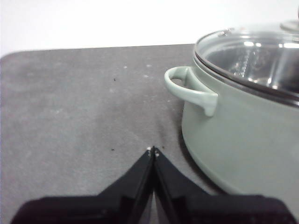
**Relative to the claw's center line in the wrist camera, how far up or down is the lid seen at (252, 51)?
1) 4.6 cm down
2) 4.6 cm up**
2

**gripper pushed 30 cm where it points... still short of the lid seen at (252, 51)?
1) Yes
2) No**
2

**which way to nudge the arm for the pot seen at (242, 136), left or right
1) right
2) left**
1

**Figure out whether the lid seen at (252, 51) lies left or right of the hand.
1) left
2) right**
2

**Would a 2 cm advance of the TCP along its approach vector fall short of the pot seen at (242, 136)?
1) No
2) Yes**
2

